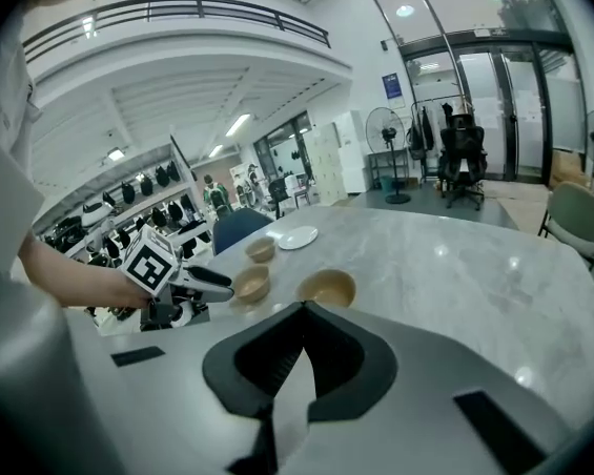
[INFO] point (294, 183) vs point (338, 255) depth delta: 13.0 ft.
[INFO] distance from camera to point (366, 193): 9.4 ft.
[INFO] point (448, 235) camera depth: 1.1 ft.
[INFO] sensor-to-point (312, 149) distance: 10.7 ft.
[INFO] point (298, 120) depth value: 12.2 ft.
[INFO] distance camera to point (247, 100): 8.2 ft.
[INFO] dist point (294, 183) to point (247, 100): 8.0 ft.
